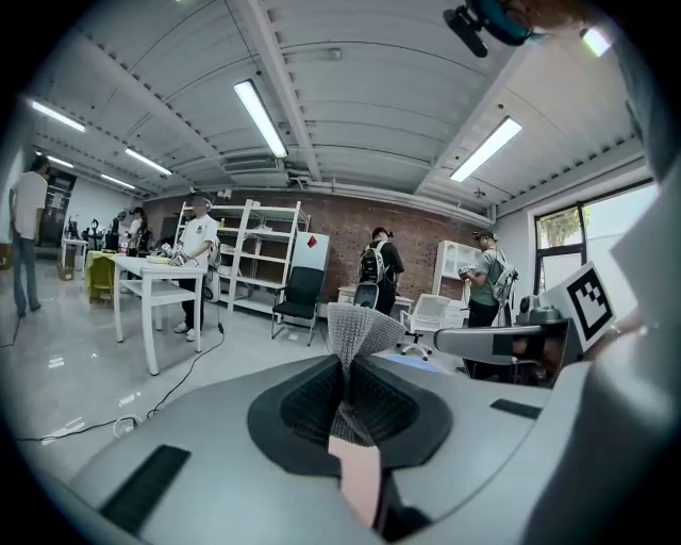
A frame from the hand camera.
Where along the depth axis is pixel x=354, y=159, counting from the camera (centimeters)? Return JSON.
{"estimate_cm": 232}
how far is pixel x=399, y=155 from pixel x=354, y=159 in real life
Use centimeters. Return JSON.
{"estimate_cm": 73}
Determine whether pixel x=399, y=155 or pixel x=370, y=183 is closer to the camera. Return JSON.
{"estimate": "pixel x=399, y=155"}
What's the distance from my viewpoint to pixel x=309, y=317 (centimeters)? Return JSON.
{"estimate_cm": 177}
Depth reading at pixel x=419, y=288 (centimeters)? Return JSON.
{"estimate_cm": 288}
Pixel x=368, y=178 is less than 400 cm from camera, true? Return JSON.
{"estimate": true}
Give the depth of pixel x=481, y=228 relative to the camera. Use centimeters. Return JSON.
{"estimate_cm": 282}
